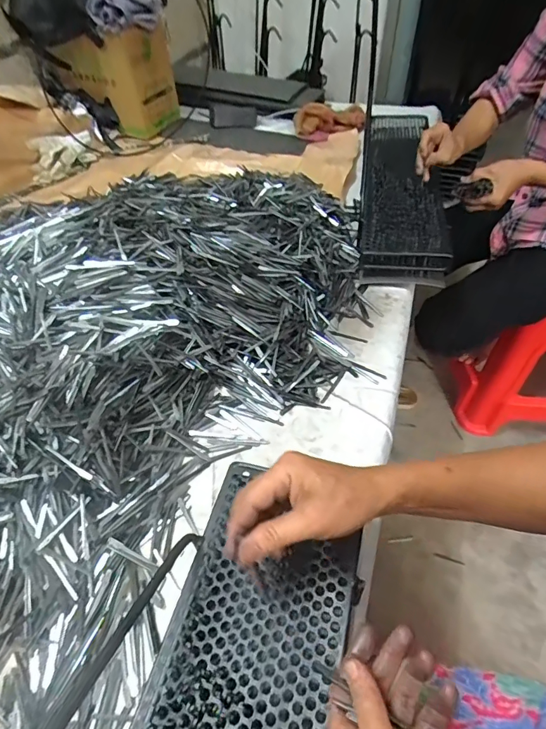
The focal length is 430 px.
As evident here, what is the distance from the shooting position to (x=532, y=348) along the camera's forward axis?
1.078 m

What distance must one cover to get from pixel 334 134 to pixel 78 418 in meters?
1.010

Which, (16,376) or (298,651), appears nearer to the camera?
(298,651)

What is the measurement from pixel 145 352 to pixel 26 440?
0.169 metres

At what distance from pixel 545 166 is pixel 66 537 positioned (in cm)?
95.4

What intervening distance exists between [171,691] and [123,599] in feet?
0.418

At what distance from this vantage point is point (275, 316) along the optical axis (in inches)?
26.41

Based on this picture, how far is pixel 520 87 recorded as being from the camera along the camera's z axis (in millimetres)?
925

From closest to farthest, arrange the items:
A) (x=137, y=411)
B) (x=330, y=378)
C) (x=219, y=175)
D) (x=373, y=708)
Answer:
(x=373, y=708), (x=137, y=411), (x=330, y=378), (x=219, y=175)

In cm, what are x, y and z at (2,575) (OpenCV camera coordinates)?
(-27.9, 21.8, 44.4)

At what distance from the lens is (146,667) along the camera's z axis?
0.399 m

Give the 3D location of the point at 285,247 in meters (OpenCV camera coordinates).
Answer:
(0.022, -0.206, 0.759)

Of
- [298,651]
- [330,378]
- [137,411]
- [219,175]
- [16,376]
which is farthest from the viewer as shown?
[219,175]

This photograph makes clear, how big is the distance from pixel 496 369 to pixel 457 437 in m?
0.234

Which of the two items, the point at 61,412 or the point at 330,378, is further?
the point at 330,378

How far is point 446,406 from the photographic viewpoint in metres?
1.348

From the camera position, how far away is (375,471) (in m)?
0.347

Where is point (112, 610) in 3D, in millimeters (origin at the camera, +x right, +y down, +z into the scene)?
(-160, 245, 429)

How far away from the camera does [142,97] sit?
1.155 metres

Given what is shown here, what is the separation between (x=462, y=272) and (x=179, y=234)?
75.3 centimetres

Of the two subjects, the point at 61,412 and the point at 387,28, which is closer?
the point at 61,412

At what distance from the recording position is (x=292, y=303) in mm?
686

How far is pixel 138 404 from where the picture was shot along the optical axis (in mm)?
561
